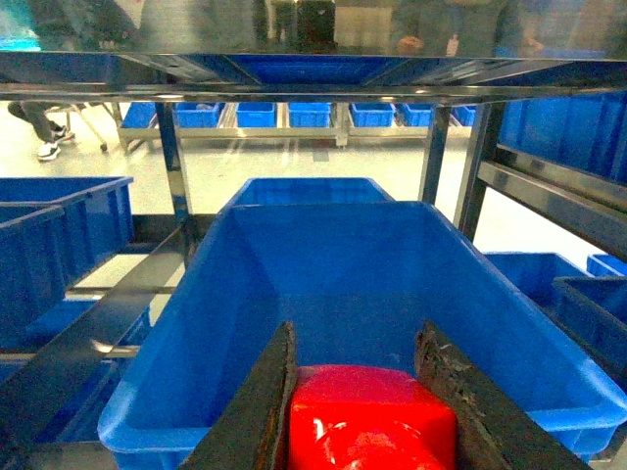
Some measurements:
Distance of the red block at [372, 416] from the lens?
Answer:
The camera is 0.071 m from the red block at [372, 416].
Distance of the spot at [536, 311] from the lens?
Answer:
The camera is 0.347 m from the spot at [536, 311].
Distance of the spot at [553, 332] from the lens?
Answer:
The camera is 0.316 m from the spot at [553, 332].
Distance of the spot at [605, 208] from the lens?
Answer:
The camera is 0.622 m from the spot at [605, 208].
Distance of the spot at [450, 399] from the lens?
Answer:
The camera is 0.075 m from the spot at [450, 399].
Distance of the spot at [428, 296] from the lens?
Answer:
The camera is 0.603 m from the spot at [428, 296].
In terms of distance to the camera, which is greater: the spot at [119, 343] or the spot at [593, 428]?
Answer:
The spot at [119, 343], it's more distant.
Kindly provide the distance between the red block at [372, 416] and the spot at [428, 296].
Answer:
Just about 0.557 m.
